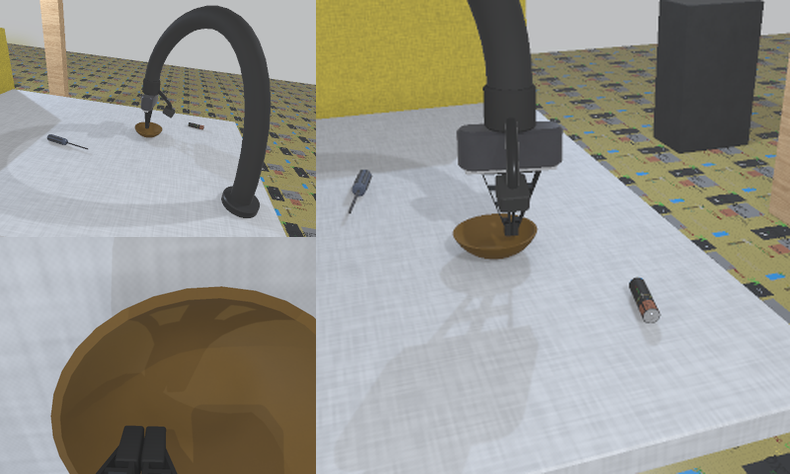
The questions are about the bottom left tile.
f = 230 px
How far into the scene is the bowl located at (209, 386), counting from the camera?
3.8 inches.
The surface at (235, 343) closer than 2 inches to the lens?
No.
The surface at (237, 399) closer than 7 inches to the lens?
Yes.
